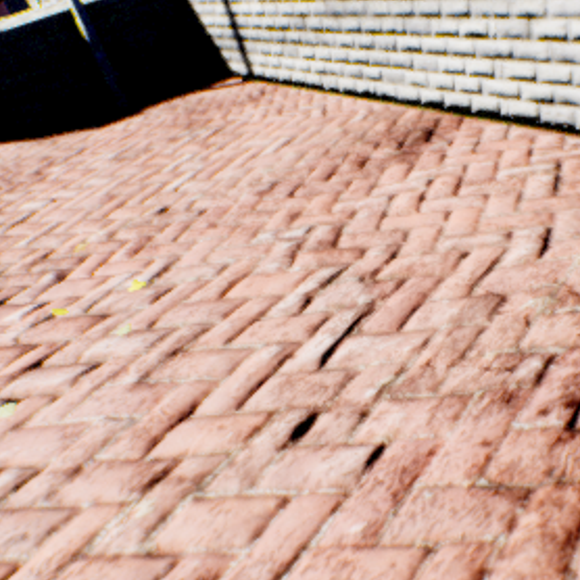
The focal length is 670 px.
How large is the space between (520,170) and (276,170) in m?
1.66

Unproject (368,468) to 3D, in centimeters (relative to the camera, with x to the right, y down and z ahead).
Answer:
(25, 55, 203)

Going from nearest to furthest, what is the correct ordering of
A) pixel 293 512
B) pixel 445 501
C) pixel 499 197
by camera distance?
pixel 445 501, pixel 293 512, pixel 499 197

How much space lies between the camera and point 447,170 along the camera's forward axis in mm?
3725

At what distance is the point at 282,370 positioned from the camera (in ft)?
8.47

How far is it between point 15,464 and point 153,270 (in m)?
1.33

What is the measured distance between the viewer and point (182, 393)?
8.69 ft

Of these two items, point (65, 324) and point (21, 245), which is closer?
point (65, 324)

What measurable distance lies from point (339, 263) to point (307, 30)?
3044mm

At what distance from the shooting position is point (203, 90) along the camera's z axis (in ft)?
23.0

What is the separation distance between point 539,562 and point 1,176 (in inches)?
219

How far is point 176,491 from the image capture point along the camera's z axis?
7.25 ft

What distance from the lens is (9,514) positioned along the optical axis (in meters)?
2.37

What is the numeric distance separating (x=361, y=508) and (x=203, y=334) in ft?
4.18

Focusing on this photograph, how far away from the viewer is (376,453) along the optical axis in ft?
6.79

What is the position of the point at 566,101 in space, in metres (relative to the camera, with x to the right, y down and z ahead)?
(1.52, -1.04, 3.49)

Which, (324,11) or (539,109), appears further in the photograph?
(324,11)

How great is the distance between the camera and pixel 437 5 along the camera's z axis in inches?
158

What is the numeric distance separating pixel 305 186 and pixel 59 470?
2.23 meters

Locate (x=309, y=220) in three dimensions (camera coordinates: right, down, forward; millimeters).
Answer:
(129, -379, 3656)

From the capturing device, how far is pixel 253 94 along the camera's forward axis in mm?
6343

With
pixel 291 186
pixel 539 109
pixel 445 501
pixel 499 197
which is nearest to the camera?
pixel 445 501
